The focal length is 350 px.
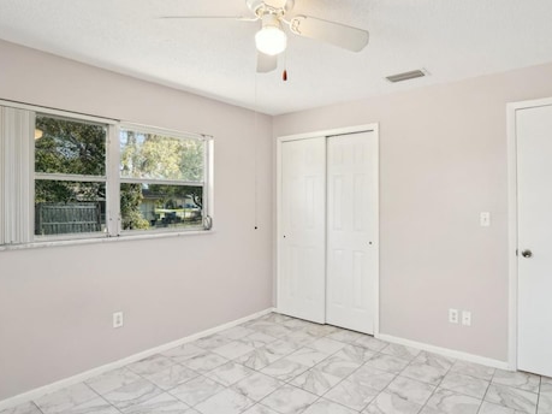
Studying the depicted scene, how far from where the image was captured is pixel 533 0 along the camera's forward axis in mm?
1699

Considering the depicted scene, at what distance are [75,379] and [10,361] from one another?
1.48 ft

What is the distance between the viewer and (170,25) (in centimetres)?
219

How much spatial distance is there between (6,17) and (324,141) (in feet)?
8.69

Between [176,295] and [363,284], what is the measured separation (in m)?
1.83

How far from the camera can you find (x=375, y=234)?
3.38 meters

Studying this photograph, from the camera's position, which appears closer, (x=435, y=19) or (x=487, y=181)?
(x=435, y=19)

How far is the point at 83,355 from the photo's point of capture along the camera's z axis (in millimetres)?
2825

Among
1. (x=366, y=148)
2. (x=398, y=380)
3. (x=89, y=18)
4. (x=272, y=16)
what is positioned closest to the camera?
(x=272, y=16)

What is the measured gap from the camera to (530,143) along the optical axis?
2491mm

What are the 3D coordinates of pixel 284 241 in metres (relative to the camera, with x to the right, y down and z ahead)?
(0.12, 0.41, 4.23)

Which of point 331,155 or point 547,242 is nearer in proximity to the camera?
point 547,242

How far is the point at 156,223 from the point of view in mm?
3369

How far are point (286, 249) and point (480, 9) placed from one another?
3040 millimetres

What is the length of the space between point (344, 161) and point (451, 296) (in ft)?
5.48

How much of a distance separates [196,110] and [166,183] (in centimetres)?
79

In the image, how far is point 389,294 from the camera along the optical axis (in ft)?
10.8

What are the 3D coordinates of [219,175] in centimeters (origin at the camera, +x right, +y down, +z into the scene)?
(-57, -33, 376)

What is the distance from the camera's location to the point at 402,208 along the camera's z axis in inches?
126

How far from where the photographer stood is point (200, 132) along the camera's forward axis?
3.61m

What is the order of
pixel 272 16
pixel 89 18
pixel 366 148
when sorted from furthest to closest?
pixel 366 148
pixel 89 18
pixel 272 16

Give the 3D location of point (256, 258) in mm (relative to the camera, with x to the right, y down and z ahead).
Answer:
(-203, 602, 4166)
